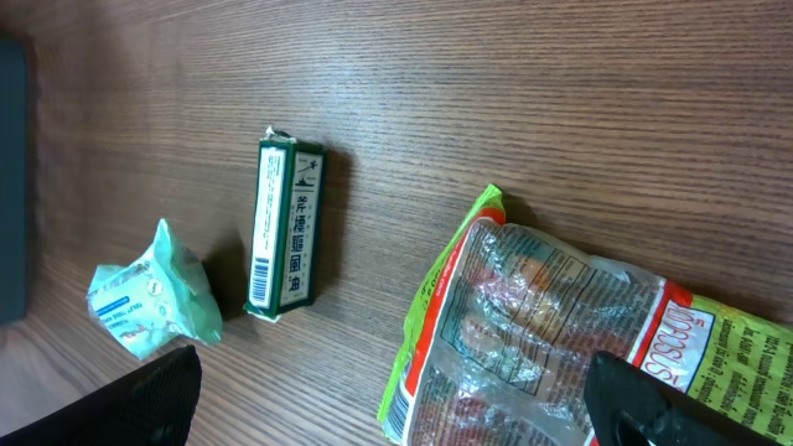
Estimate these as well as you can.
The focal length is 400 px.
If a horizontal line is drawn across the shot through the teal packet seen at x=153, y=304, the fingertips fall below it.
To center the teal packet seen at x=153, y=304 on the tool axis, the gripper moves 15.0 cm left and 7.9 cm down.
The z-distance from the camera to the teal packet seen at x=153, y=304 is 24.9 cm.
